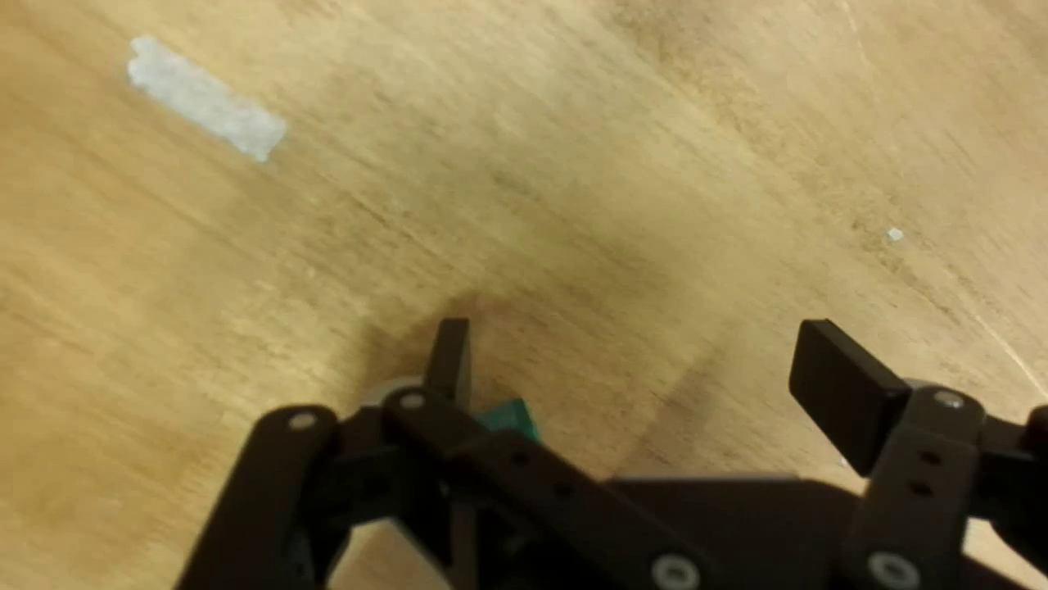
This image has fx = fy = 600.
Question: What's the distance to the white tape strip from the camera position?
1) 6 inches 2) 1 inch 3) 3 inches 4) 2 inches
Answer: 1

